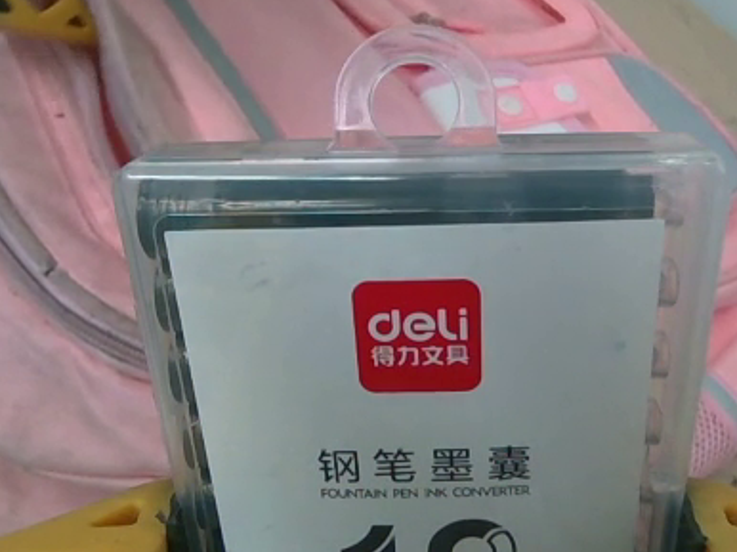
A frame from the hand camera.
front-most of the surface at <296, 510>, the surface at <736, 109> - the surface at <296, 510>
the surface at <188, 119> observed depth - 256 millimetres
Distance (the surface at <188, 119>, the surface at <640, 304>) - 214 millimetres
the surface at <237, 463>/the surface at <369, 23> farther from lens - the surface at <369, 23>
the surface at <640, 304> camera distance - 69 millimetres
direct distance the surface at <590, 302>–the surface at <736, 109> - 547 millimetres
camera-to-surface at <590, 302> distance - 69 millimetres
direct distance the surface at <296, 510>–the surface at <369, 23> - 335 millimetres
